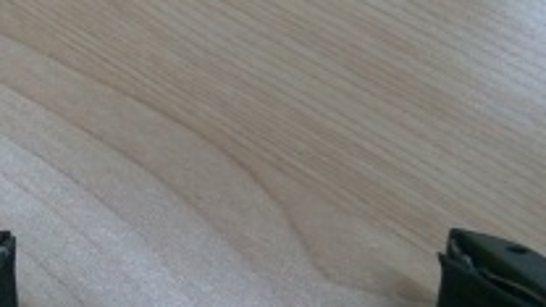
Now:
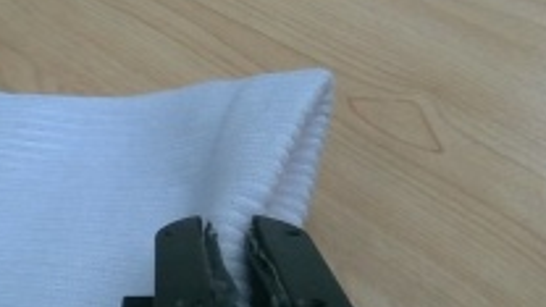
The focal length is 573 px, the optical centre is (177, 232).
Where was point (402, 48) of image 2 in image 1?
out of view
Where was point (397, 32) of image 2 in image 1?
out of view
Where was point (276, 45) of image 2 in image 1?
out of view
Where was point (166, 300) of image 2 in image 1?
on the gripper
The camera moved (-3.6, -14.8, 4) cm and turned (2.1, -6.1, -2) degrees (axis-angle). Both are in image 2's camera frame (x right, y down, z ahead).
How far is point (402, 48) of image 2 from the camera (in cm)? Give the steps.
Match in image 1: out of view, so can't triangulate
Depth ≈ 18.4 cm
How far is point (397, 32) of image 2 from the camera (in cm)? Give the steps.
Match in image 1: out of view, so can't triangulate
Depth ≈ 18.7 cm
